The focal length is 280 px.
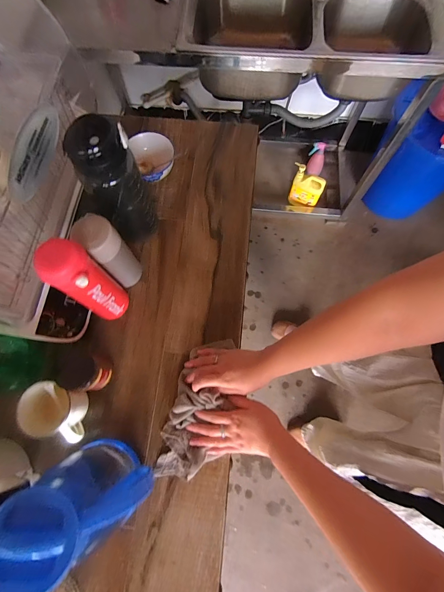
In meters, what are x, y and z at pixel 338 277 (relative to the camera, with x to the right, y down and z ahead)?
(0.574, -0.093, 1.393)

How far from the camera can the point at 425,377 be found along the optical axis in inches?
19.31

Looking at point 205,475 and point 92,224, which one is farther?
point 205,475

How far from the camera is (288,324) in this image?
4.170ft

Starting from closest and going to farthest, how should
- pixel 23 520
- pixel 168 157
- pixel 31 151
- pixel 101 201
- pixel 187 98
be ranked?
pixel 23 520, pixel 31 151, pixel 101 201, pixel 168 157, pixel 187 98

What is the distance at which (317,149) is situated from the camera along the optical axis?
1.406 metres

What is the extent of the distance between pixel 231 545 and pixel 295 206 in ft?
4.962

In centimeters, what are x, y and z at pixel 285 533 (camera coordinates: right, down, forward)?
(25.0, 93.4, 111.0)

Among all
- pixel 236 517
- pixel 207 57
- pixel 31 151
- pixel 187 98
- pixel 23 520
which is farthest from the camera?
pixel 187 98

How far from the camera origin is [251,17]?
0.966 m

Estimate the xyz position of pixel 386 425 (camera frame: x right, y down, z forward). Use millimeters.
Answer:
(652, 513, 1117)

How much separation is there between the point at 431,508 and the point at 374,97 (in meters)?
1.060

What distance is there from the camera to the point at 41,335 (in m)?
0.511

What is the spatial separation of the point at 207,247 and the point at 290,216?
96.6 centimetres

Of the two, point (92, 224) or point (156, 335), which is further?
point (156, 335)

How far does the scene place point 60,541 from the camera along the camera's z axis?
312 millimetres

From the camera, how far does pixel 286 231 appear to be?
147.1cm

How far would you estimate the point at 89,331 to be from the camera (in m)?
0.588

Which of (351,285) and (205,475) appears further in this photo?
(351,285)

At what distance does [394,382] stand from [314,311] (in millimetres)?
775

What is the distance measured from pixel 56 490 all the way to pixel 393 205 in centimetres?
159.8

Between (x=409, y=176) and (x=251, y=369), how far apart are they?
1173mm

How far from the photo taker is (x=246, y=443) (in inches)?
18.72
